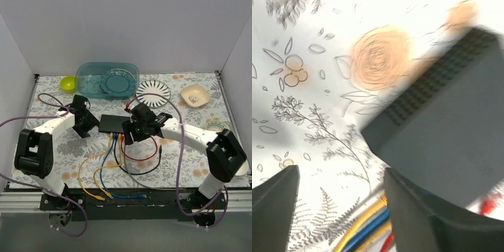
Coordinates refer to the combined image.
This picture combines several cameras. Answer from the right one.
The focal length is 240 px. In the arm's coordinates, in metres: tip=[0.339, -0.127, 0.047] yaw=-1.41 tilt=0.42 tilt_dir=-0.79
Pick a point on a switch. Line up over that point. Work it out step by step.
Switch: at (457, 129)
Spot straight below the gripper: (326, 145)
Error right in the image ~ 0.088 m
Error up in the image ~ 0.012 m
Image right, in the arm's axes = (cos(yaw), sin(yaw)) = (cos(-1.41), sin(-1.41)) = (0.160, -0.987)
Image up, in the arm's axes = (-sin(yaw), cos(yaw)) = (0.987, 0.160)
Move = error right * image right + error up * image up = 0.088 * (0.160, -0.987) + 0.012 * (0.987, 0.160) = (0.026, -0.085) m
New position = tip + move = (0.339, -0.127) + (0.026, -0.085) = (0.365, -0.212) m
Distance to move = sqrt(0.026**2 + (-0.085)**2) = 0.089 m
Lined up before the move (within 0.02 m)? 0.089 >= 0.02, so no
